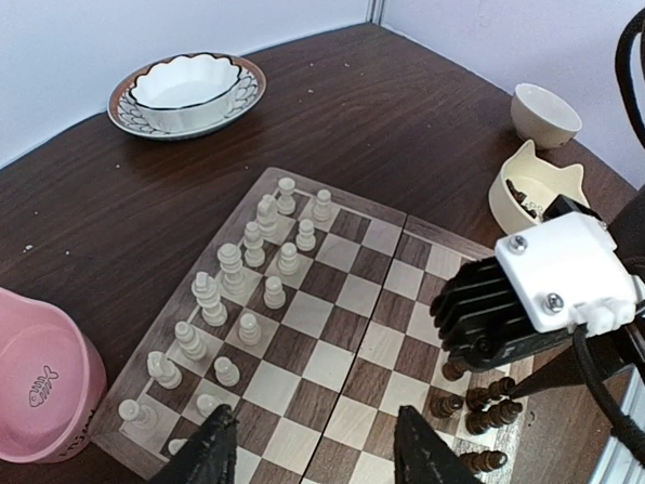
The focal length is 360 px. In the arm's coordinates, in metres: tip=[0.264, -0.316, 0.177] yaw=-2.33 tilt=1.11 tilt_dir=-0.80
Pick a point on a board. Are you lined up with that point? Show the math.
Board: at (350, 351)
Where the gripper would land if lowered vertically: (297, 458)
Error right in the picture ≈ 0.034 m
Error up in the picture ≈ 0.076 m
Picture right, in the arm's axes = (cos(yaw), sin(yaw)) = (cos(-2.33), sin(-2.33)) = (-0.688, -0.725)
Picture up, in the arm's axes = (-sin(yaw), cos(yaw)) = (0.725, -0.688)
Move = error right × picture right + error up × picture up = 0.034 × (-0.688, -0.725) + 0.076 × (0.725, -0.688) = (0.032, -0.077) m
Target = tip + move = (0.264, -0.316) + (0.032, -0.077) = (0.296, -0.393) m
Length of the move = √(0.032² + (-0.077)²) = 0.083 m
Lined up (within 0.02 m)? 0.083 ≥ 0.02, so no
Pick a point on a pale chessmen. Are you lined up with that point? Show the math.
Pale chessmen: at (165, 370)
Where the gripper would land if lowered vertically: (297, 458)
Error right in the picture ≈ -0.084 m
Error up in the picture ≈ 0.044 m
Picture right, in the arm's axes = (cos(yaw), sin(yaw)) = (cos(-2.33), sin(-2.33)) = (-0.688, -0.725)
Picture up, in the arm's axes = (-sin(yaw), cos(yaw)) = (0.725, -0.688)
Move = error right × picture right + error up × picture up = -0.084 × (-0.688, -0.725) + 0.044 × (0.725, -0.688) = (0.090, 0.031) m
Target = tip + move = (0.264, -0.316) + (0.090, 0.031) = (0.354, -0.285) m
Length of the move = √(0.090² + 0.031²) = 0.095 m
Lined up (within 0.02 m)? 0.095 ≥ 0.02, so no
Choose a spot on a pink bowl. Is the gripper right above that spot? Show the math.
Pink bowl: at (29, 370)
Where the gripper would land if lowered vertically: (297, 458)
Error right in the picture ≈ -0.222 m
Error up in the picture ≈ 0.033 m
Picture right, in the arm's axes = (cos(yaw), sin(yaw)) = (cos(-2.33), sin(-2.33)) = (-0.688, -0.725)
Picture up, in the arm's axes = (-sin(yaw), cos(yaw)) = (0.725, -0.688)
Move = error right × picture right + error up × picture up = -0.222 × (-0.688, -0.725) + 0.033 × (0.725, -0.688) = (0.177, 0.138) m
Target = tip + move = (0.264, -0.316) + (0.177, 0.138) = (0.441, -0.178) m
Length of the move = √(0.177² + 0.138²) = 0.224 m
Lined up (within 0.02 m)? 0.224 ≥ 0.02, so no
